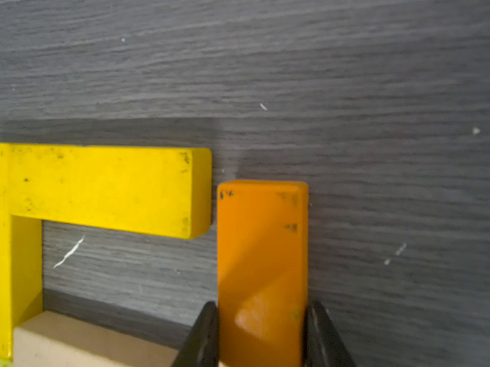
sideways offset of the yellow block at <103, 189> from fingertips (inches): left by 2.5
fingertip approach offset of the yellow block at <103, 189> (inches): 1.0
